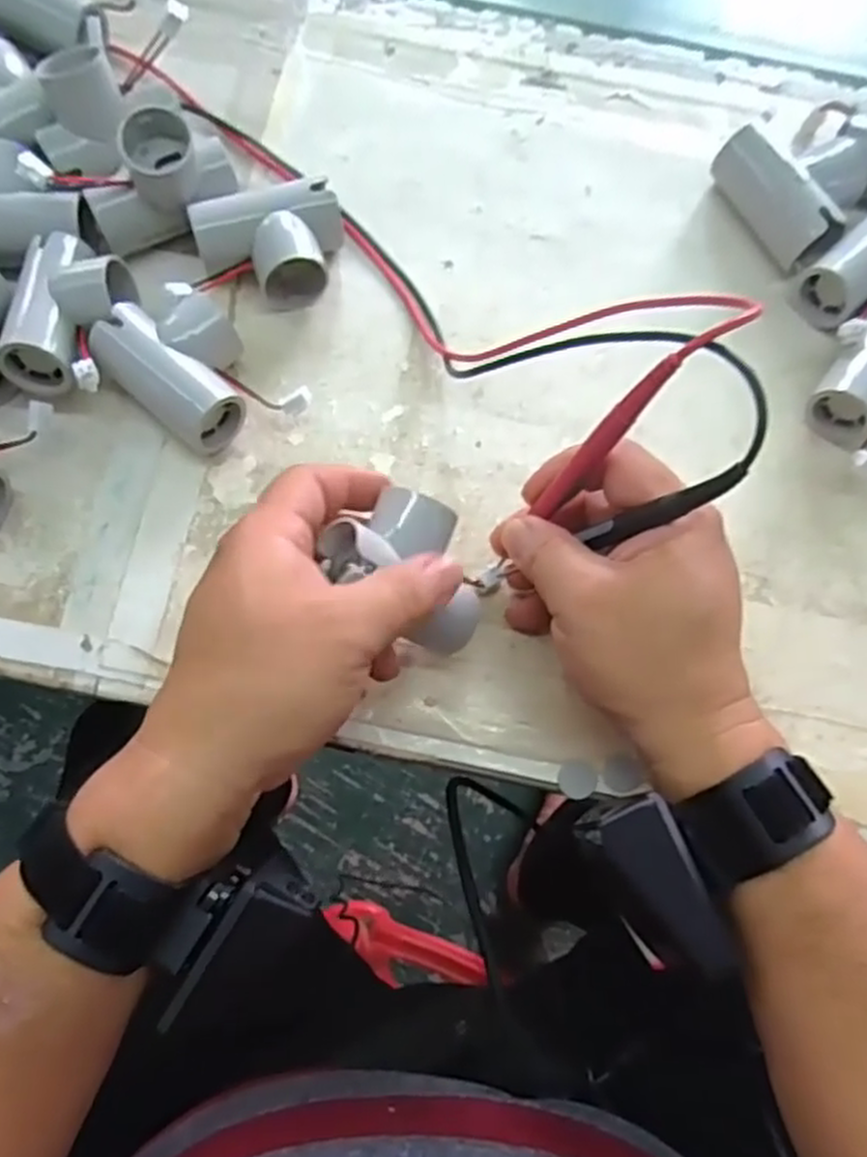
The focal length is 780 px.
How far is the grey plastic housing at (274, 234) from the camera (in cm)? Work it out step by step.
Edges: (193, 238), (343, 238)
True span: about 7.7 cm
Apparent span = 343 - 193 = 150 px
Depth = focal length * true span / apparent span = 780 * 7.7 / 150 = 40.0 cm
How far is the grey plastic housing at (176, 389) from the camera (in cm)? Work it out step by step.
Edges: (97, 321), (231, 442)
True span: about 8.7 cm
Apparent span = sqrt((231 - 97)^2 + (442 - 321)^2) = 181 px
Depth = focal length * true span / apparent span = 780 * 8.7 / 181 = 37.5 cm
